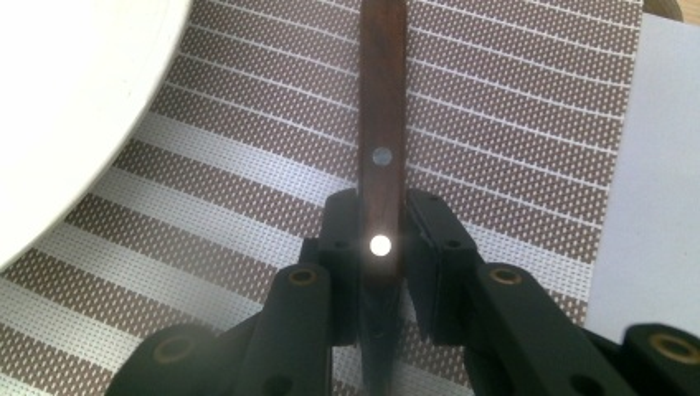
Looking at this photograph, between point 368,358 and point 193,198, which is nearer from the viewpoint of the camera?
point 368,358

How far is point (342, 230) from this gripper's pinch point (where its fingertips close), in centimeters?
3.4

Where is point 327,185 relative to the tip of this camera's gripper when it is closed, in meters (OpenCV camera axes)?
(-0.016, -0.012, 0.003)

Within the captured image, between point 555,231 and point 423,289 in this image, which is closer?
point 423,289

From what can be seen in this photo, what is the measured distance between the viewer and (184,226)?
0.372 feet

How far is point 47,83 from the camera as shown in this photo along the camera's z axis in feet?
0.40

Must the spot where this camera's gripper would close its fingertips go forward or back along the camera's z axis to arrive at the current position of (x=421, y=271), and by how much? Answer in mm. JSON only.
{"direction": "back", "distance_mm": 34}

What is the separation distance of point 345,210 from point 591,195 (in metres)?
0.08

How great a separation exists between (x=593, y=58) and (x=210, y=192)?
0.453ft

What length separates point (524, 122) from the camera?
4.65 inches

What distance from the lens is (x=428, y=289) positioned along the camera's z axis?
75mm

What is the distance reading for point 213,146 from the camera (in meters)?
0.12

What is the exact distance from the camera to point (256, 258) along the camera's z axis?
4.33 inches

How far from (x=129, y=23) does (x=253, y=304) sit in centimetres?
8.8

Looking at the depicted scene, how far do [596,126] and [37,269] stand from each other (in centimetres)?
18.5

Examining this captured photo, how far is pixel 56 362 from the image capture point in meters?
0.10

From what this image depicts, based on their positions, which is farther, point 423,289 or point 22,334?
point 22,334

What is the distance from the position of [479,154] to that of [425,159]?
1.8 cm

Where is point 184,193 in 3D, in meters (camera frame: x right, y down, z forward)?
(-0.053, -0.002, 0.116)

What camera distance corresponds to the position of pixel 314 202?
0.11 m

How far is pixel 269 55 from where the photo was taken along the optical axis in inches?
5.05

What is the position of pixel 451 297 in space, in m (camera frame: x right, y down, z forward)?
(0.021, 0.020, 0.073)

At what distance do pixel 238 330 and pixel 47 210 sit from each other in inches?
2.13

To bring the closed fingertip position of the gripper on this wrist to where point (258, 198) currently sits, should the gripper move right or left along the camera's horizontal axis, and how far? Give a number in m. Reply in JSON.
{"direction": "left", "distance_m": 0.038}

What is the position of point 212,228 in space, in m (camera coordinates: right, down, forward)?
(-0.043, 0.009, 0.113)
